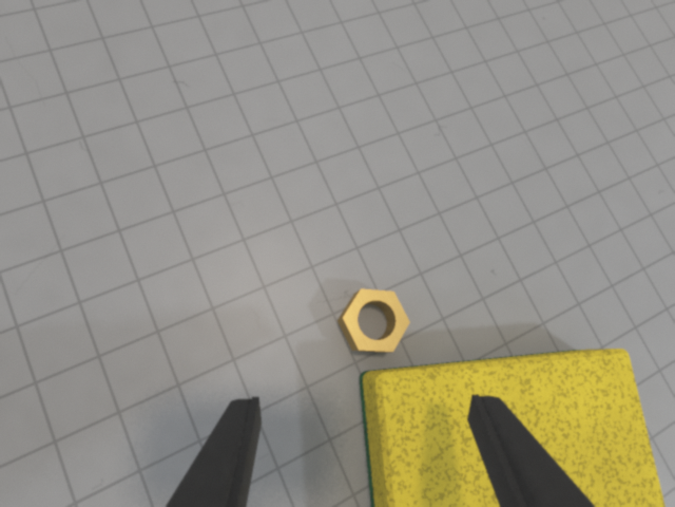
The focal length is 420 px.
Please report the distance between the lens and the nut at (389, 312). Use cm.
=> About 18.5 cm.
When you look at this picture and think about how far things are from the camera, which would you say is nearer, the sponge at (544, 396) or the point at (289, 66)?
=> The sponge at (544, 396).
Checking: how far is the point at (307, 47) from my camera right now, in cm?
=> About 22.0 cm.
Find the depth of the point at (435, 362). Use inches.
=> About 7.5 in.
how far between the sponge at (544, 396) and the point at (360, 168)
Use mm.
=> About 129 mm.
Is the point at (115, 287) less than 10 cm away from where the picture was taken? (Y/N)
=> N.
